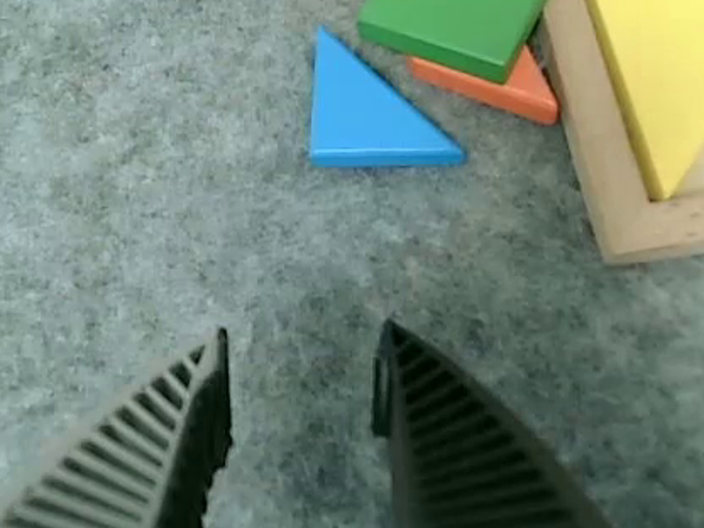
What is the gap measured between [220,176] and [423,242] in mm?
46

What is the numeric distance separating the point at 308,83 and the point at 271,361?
6.3 centimetres

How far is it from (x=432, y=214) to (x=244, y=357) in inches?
1.88

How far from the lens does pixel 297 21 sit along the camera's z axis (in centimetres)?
17.6

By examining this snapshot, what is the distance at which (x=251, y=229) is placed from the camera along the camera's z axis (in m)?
0.16

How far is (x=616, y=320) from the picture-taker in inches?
5.95

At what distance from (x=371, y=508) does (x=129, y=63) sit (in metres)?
0.11

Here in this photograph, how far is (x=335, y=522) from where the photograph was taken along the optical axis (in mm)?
142

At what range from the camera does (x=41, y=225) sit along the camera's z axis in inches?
6.34

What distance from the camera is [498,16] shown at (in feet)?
0.52

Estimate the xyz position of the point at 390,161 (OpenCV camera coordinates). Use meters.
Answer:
(0.008, -0.021, 0.159)

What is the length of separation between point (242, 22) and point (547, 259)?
0.09 meters

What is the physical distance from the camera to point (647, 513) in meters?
0.14

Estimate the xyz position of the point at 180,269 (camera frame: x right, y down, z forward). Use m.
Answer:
(-0.036, 0.001, 0.157)

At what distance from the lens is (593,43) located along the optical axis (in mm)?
159

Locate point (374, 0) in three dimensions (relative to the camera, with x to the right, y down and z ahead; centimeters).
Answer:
(0.5, -5.7, 16.3)

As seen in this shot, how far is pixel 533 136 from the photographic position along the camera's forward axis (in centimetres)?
16.3

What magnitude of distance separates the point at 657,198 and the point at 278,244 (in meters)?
0.07
